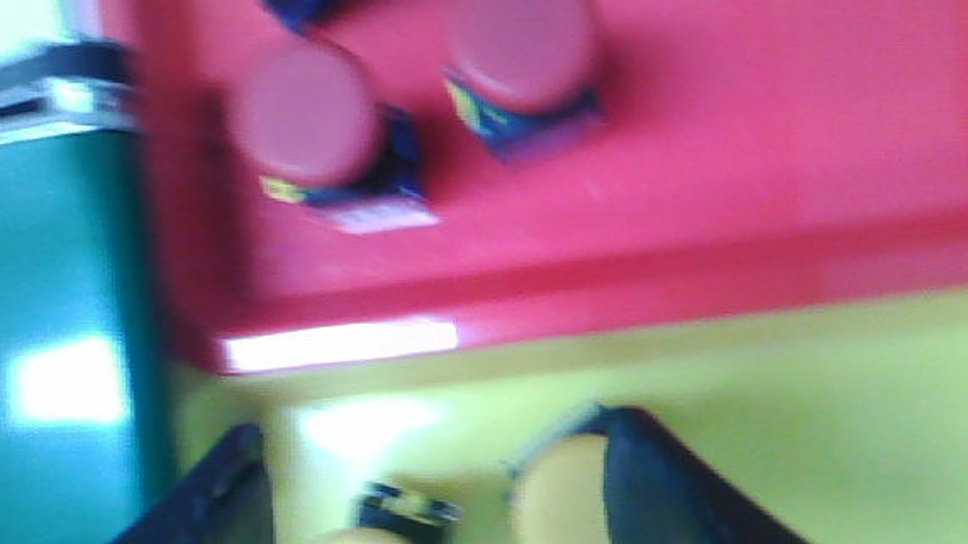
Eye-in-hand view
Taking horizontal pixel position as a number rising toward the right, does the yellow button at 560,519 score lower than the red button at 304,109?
no
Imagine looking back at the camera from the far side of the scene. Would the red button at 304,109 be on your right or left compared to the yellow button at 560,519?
right
